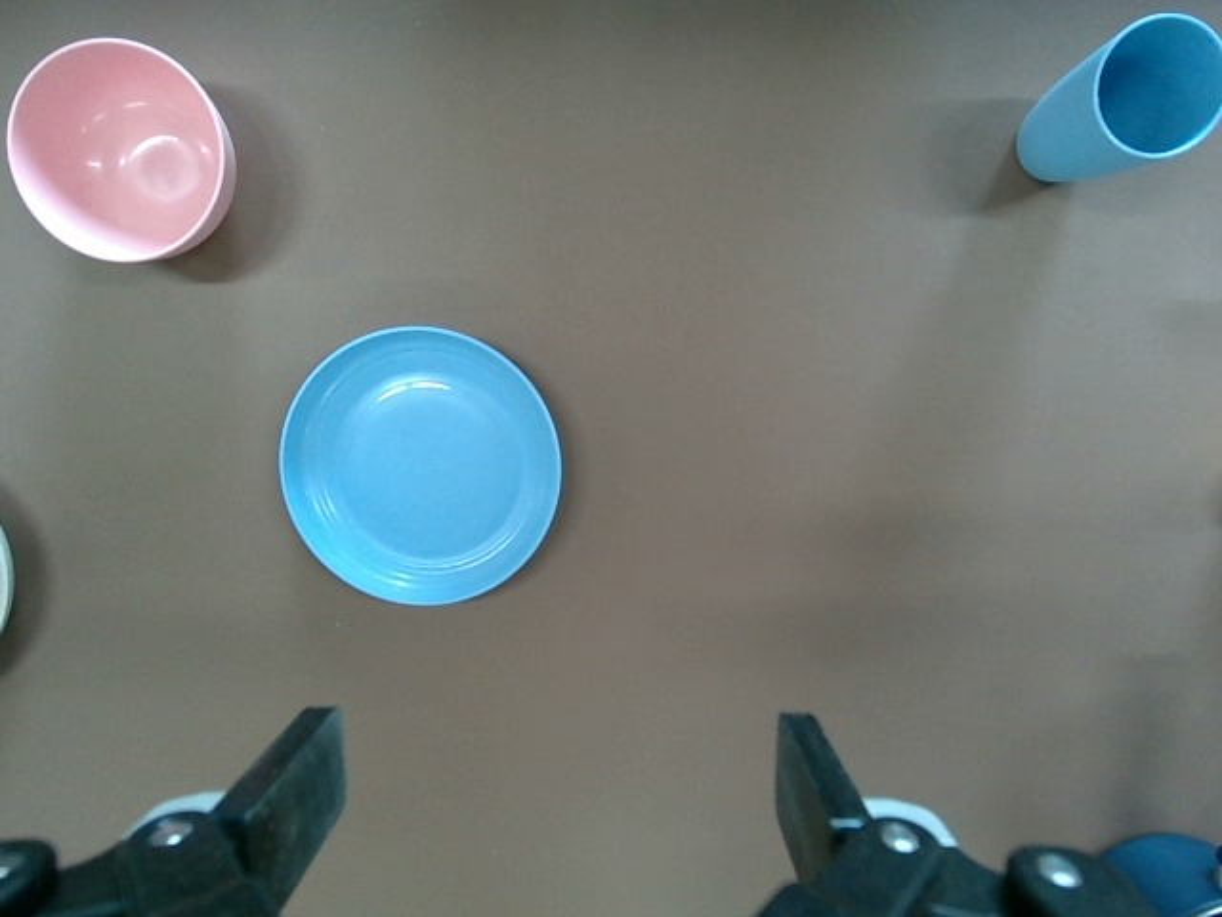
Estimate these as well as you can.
Input: What's the depth of the blue plate seen at (x=417, y=444) in this frame? A rough figure will do. Use a full sentence.
Output: The distance between the lens and the blue plate seen at (x=417, y=444) is 534 mm.
Input: Tell me if the blue plate seen at (x=417, y=444) would slide into a 90 mm opening without touching the sides.
Output: No.
